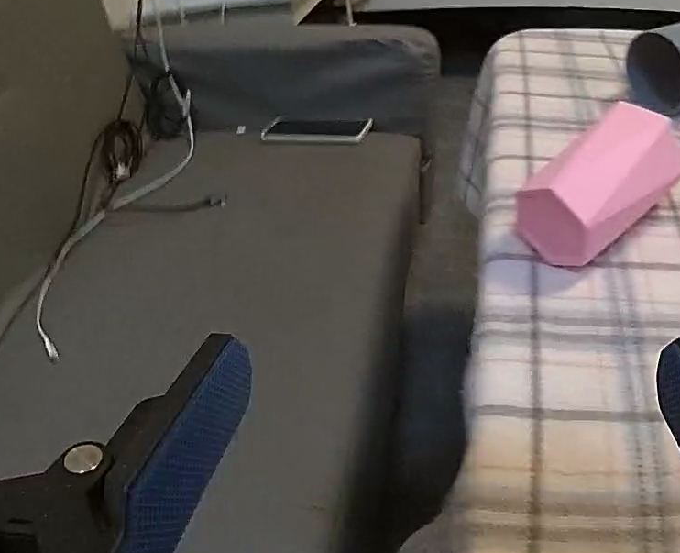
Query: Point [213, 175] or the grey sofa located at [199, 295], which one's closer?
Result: The grey sofa located at [199, 295] is nearer the lens.
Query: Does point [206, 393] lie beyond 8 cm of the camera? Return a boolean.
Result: True
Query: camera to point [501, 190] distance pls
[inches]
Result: Looks like 13.8 in.
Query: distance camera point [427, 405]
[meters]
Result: Roughly 0.624 m.
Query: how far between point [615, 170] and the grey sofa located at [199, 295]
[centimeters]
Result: 47.9 cm
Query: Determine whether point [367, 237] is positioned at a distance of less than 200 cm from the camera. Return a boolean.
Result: True
